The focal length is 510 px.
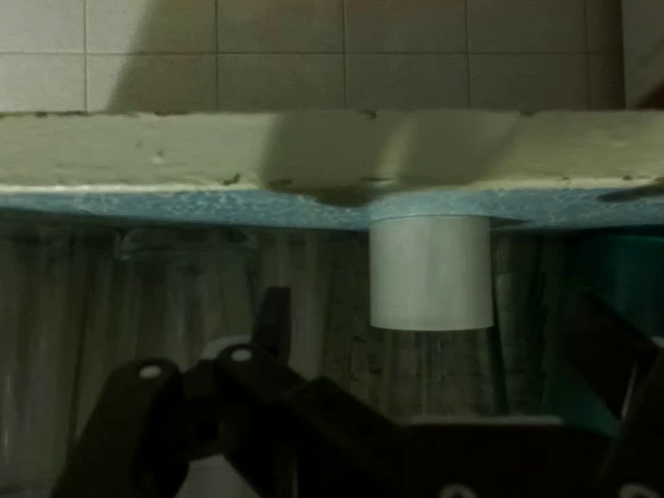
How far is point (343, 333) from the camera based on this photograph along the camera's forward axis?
389 millimetres

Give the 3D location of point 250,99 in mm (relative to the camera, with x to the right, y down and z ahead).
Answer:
(-69, -128, 433)

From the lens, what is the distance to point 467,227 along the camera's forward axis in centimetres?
21.6

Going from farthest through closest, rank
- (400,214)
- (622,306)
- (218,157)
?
(622,306)
(400,214)
(218,157)

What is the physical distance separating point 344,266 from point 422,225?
0.178 meters

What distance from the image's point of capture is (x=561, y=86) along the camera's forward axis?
0.449m

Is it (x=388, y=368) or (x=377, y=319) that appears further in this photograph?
(x=388, y=368)

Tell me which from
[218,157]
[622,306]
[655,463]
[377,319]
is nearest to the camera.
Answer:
[655,463]

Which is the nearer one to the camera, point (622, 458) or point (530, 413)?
point (622, 458)

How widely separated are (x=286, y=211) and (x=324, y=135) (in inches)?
2.21

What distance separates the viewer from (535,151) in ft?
0.476

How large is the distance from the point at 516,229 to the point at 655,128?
16.9 cm

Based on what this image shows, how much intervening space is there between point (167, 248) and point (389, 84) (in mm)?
282

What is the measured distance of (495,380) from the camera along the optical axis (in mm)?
383

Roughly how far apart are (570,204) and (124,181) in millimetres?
153

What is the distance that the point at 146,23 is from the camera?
0.430 m

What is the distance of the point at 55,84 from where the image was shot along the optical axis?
0.423 metres

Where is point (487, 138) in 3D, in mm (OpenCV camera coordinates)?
(44, -31, 144)

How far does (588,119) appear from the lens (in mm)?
146

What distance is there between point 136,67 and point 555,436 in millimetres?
436

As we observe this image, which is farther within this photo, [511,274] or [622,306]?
[511,274]

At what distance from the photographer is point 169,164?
0.136 metres

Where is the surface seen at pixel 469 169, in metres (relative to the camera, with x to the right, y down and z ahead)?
(0.039, -0.022, 0.143)
